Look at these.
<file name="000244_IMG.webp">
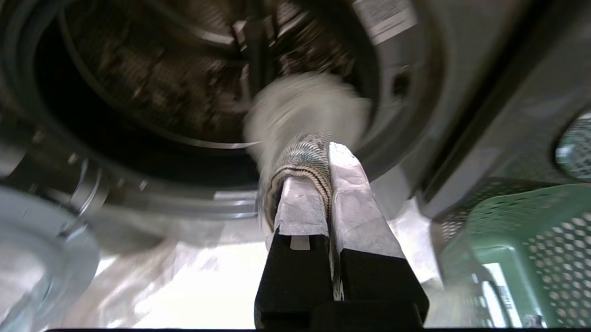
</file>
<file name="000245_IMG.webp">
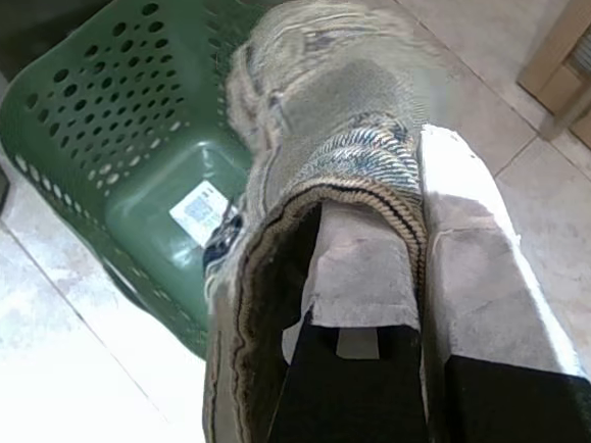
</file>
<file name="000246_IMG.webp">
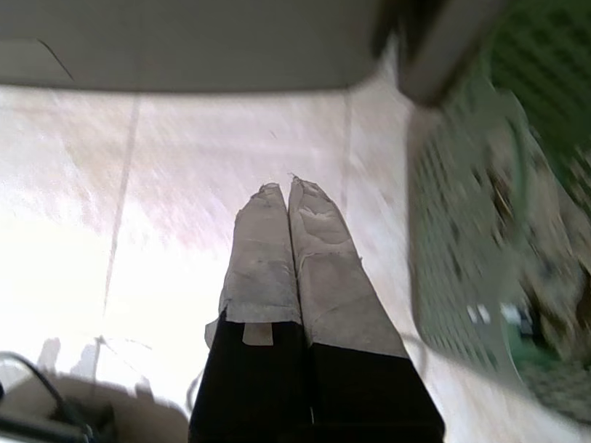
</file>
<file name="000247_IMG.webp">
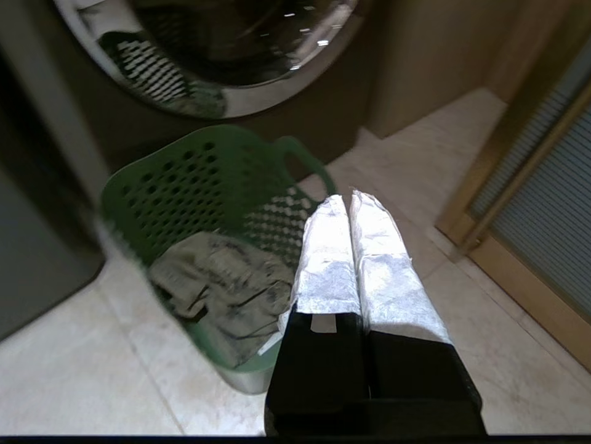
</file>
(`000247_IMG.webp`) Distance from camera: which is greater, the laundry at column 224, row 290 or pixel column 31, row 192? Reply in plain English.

The laundry at column 224, row 290, it's more distant.

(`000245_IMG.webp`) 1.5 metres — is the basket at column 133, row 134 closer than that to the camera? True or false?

true

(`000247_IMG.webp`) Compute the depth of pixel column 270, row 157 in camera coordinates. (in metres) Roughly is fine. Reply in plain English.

Estimated at 0.69 metres.

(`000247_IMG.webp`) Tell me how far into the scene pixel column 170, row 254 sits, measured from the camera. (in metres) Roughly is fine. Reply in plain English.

Somewhere near 0.82 metres.

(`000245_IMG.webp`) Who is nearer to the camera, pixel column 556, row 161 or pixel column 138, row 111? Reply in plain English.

Pixel column 138, row 111 sits closer.

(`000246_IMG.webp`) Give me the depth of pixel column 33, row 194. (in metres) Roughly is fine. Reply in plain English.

The camera is 0.71 metres from pixel column 33, row 194.

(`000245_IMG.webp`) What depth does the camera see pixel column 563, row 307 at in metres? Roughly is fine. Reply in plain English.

About 0.95 metres.

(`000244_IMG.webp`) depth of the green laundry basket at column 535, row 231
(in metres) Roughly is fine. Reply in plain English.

0.76 metres or so.

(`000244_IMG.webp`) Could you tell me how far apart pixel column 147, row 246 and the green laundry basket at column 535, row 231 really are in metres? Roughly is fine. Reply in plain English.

roughly 1.09 metres

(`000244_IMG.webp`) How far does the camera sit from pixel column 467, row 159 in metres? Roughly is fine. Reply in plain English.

Depth: 0.54 metres.

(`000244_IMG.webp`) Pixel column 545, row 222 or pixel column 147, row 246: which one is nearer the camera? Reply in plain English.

Pixel column 545, row 222 is closer to the camera.

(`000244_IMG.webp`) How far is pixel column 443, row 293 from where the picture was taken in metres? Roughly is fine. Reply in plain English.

The camera is 0.80 metres from pixel column 443, row 293.

